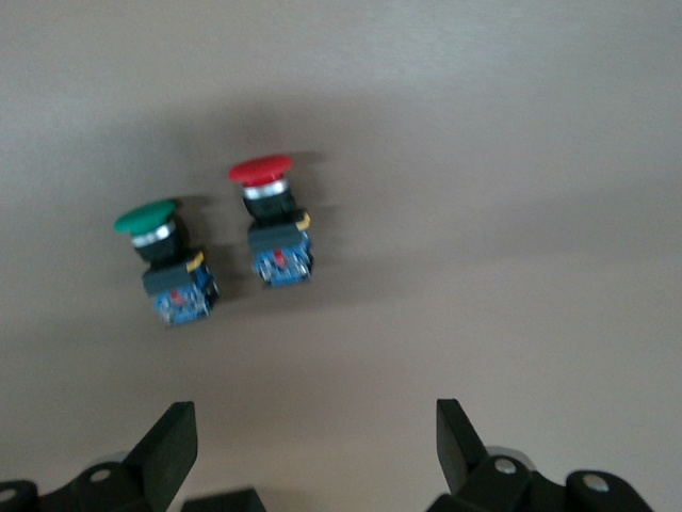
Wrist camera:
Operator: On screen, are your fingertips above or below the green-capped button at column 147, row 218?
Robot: below
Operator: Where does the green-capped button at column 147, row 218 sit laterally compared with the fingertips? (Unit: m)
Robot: 0.109 meters left
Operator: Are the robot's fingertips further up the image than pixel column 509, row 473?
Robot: yes
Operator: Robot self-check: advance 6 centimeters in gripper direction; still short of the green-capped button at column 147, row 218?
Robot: yes
